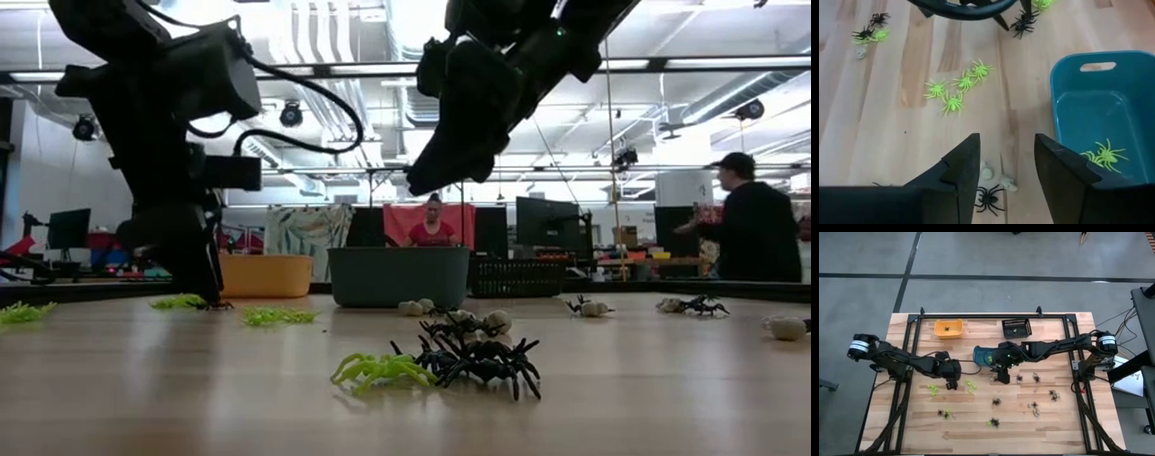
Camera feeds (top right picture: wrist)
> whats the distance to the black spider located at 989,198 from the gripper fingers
I'd put it at 11 cm.
